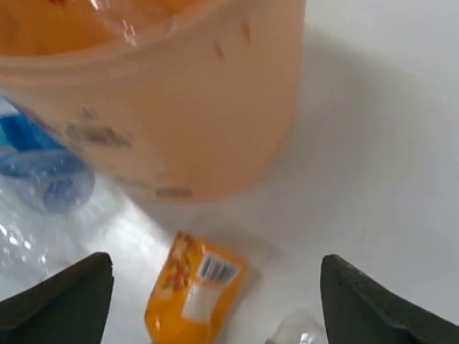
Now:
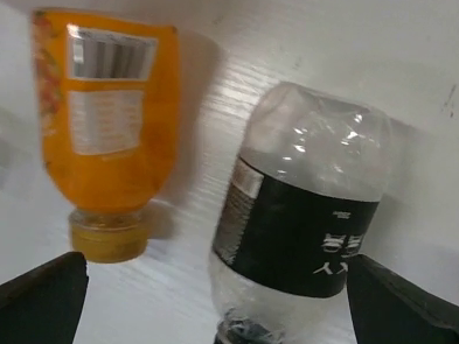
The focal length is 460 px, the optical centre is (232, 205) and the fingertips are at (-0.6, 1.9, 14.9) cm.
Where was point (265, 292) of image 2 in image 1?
out of view
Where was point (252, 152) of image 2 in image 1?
[280, 343]
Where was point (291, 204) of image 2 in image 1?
out of view
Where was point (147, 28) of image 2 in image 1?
[237, 259]
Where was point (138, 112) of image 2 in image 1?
[215, 302]
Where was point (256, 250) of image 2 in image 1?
out of view
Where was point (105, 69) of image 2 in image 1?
[215, 276]
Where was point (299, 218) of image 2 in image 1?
out of view
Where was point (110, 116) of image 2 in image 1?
[205, 301]
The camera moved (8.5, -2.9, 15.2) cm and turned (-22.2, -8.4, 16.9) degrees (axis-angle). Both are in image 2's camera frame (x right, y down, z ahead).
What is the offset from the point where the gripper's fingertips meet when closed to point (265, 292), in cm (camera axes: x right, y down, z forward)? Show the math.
Same point in image 1: out of view, so can't triangulate
Depth ≈ 18.5 cm
Right of the camera = (x − centre x) × depth / focal length = (265 − 232) × 18.5 / 460 = 1.3 cm
Down from the camera = (y − centre y) × depth / focal length = (292 − 205) × 18.5 / 460 = 3.5 cm
Offset = (right, down, depth) − fingertips = (1.3, 3.5, 18.5) − (-0.6, 1.9, 14.9) = (1.9, 1.6, 3.6) cm
Between the fingers? no
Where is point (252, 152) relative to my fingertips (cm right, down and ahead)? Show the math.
Same point in image 1: (280, 343)
Lens distortion: small
Corrected for the turn = (280, 343) rotated by (22.2, 8.4, -16.9) degrees = (359, 134)
Parallax in x = 359 − 252 = 107 px
Pixels from centre = 359 − 232 = 127 px
Depth = (focal length × move right − pixels from centre × move ahead) / parallax = (460 × 8.5 − 127 × 15.2) / 107 = (3910 − 1930.4) / 107 = 1979.6 / 107 = 18.5 cm
Right of the camera = (x − centre x) × depth / focal length = (252 − 232) × 18.5 / 460 = 0.8 cm
Down from the camera = (y − centre y) × depth / focal length = (152 − 205) × 18.5 / 460 = -2.1 cm
Offset = (right, down, depth) − fingertips = (0.8, -2.1, 18.5) − (-0.6, 1.9, 14.9) = (1.4, -4.0, 3.6) cm
Between the fingers? no
